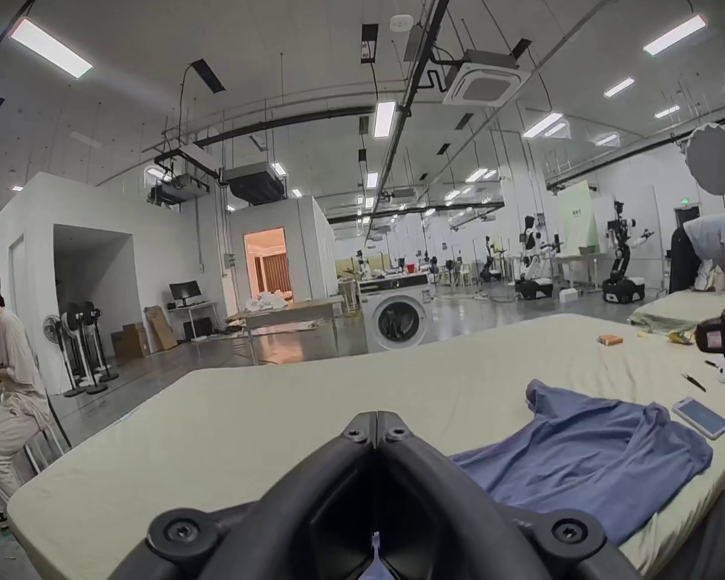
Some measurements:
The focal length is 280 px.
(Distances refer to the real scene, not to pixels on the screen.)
How long would a straight line from point column 516, row 427 to point column 323, row 440 be? ~426 millimetres
What's the camera's distance to point column 234, row 441? ~597 millimetres
Work out whether point column 516, row 427 or point column 338, row 131 is the more distant one. point column 338, row 131
